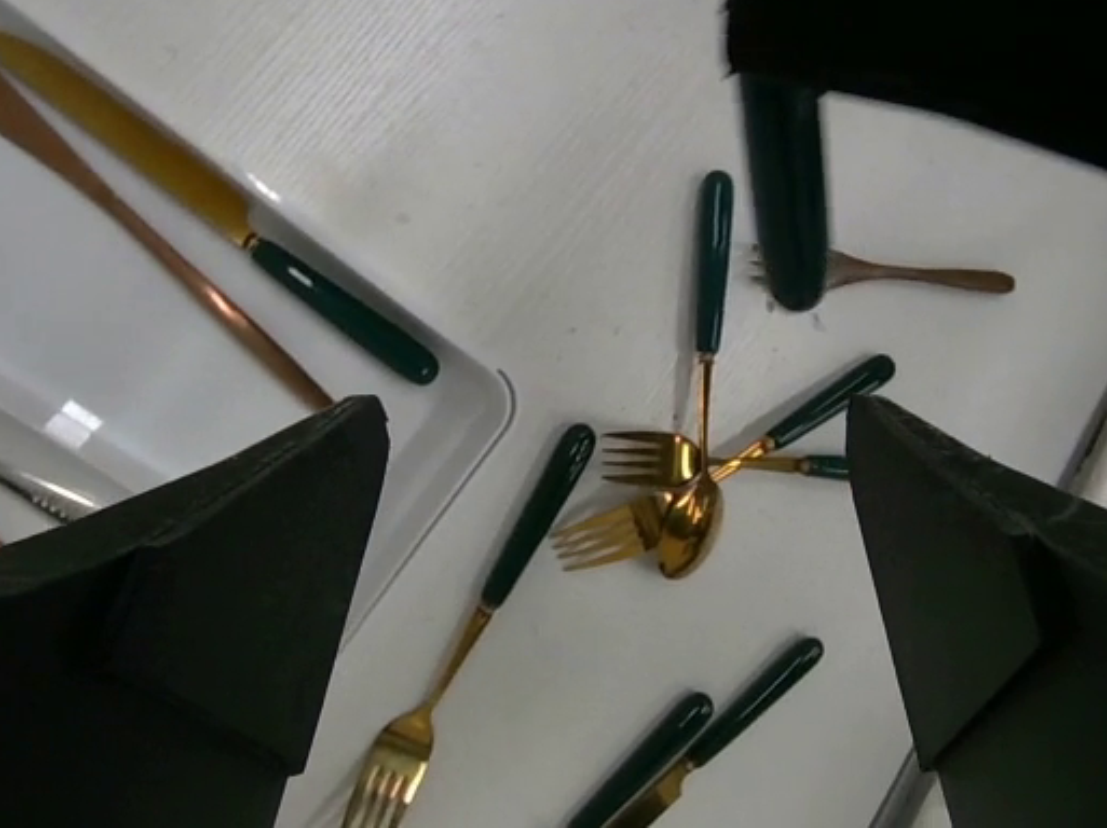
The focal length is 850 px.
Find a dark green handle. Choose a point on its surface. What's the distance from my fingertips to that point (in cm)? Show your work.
Where the fingertips would meet: pixel (609, 414), depth ≈ 14.9 cm
Dark green handle: pixel (346, 311), depth ≈ 31.9 cm
Ahead = object depth - fingertip depth = 31.9 - 14.9 = 17.0 cm
Right of the fingertips ≈ -10.6 cm
Down from the fingertips ≈ -2.0 cm
Straight-line distance = sqrt(ahead^2 + right^2 + down^2) = sqrt(17.0^2 + (-10.6)^2 + (-2.0)^2) = 20.1 cm
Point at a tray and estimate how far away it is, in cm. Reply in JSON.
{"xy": [87, 365], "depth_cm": 29.5}
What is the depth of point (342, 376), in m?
0.327
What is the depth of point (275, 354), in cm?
31.5
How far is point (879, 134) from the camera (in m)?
0.428
